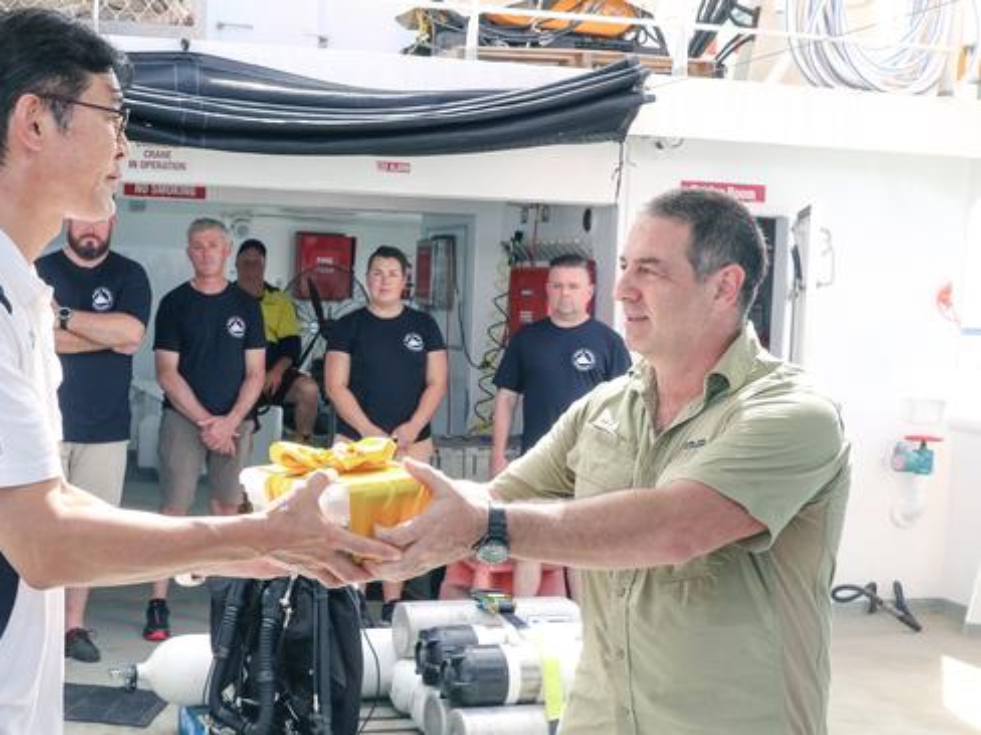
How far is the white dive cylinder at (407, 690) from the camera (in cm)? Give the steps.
Endpoints: (409, 660), (402, 714)
Physical size ≈ 24.2 cm
Size in the image = √((409 - 402)² + (714 - 660)²) = 54 px
Focal length ≈ 1350 px
Distance = focal length · physical size / size in the image = 1350 · 24.2 / 54 = 605.0 cm
